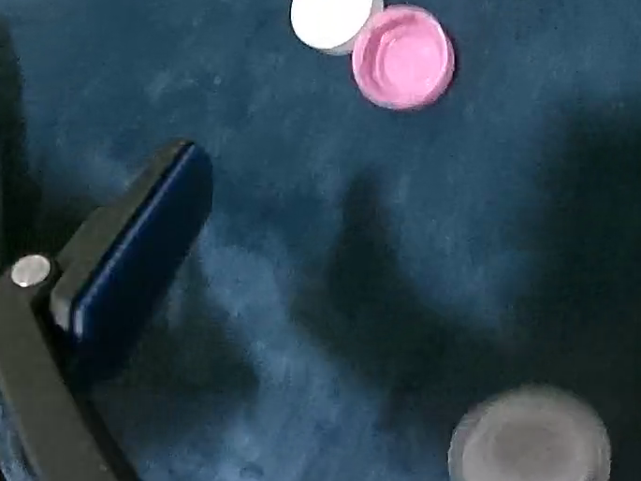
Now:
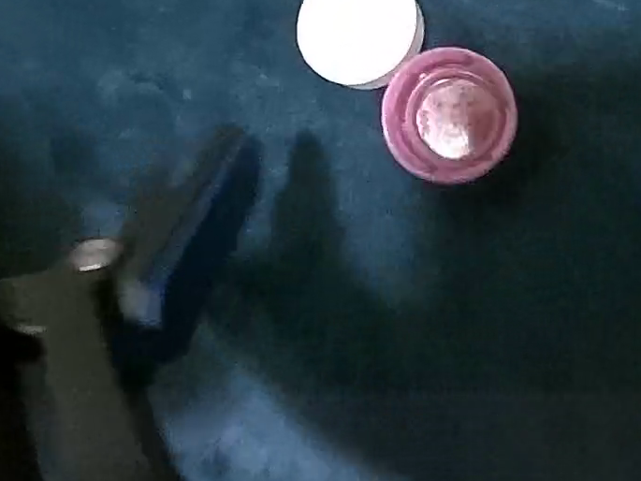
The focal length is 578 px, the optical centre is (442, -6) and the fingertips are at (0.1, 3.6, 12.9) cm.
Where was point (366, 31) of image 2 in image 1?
[335, 4]
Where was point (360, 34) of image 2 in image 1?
[331, 6]
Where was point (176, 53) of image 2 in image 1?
[207, 53]
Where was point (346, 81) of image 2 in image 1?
[326, 47]
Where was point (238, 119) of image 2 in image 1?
[255, 91]
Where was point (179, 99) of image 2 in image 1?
[210, 86]
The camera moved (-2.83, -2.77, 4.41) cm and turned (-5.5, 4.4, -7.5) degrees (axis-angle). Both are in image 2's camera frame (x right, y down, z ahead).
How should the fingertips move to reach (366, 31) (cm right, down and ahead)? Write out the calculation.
Match in image 1: (335, 4)
Lens distortion: small
Without the rotation = (335, 4) rotated by (5.5, -4.4, 7.5) degrees = (291, -69)
Shift in y = -69 - 31 = -100 px
Pixels from centre = -69 - (-6) = -63 px
Depth = (focal length * move down - pixels from centre * move ahead) / shift = (578 * (-2.77) - (-63) * 4.41) / (-100) = (-1601.06 - (-277.83)) / (-100) = -1323.23 / (-100) = 13.2 cm
Right of the camera = (x - centre x) * depth / focal length = (366 - 442) * 13.2 / 578 = -1.7 cm
Down from the camera = (y - centre y) * depth / focal length = (31 - (-6)) * 13.2 / 578 = 0.8 cm
Offset = (right, down, depth) - fingertips = (-1.7, 0.8, 13.2) - (0.1, 3.6, 12.9) = (-1.8, -2.8, 0.3) cm
If I closed now, would that point be between the fingertips? no
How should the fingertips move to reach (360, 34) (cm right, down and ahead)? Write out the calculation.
Match in image 1: (331, 6)
Lens distortion: small
Without the rotation = (331, 6) rotated by (5.5, -4.4, 7.5) degrees = (287, -68)
Shift in y = -68 - 34 = -102 px
Pixels from centre = -68 - (-6) = -62 px
Depth = (focal length * move down - pixels from centre * move ahead) / shift = (578 * (-2.77) - (-62) * 4.41) / (-102) = (-1601.06 - (-273.42)) / (-102) = -1327.64 / (-102) = 13.0 cm
Right of the camera = (x - centre x) * depth / focal length = (360 - 442) * 13.0 / 578 = -1.8 cm
Down from the camera = (y - centre y) * depth / focal length = (34 - (-6)) * 13.0 / 578 = 0.9 cm
Offset = (right, down, depth) - fingertips = (-1.8, 0.9, 13.0) - (0.1, 3.6, 12.9) = (-1.9, -2.7, 0.1) cm
If I closed now, would that point be between the fingertips? no
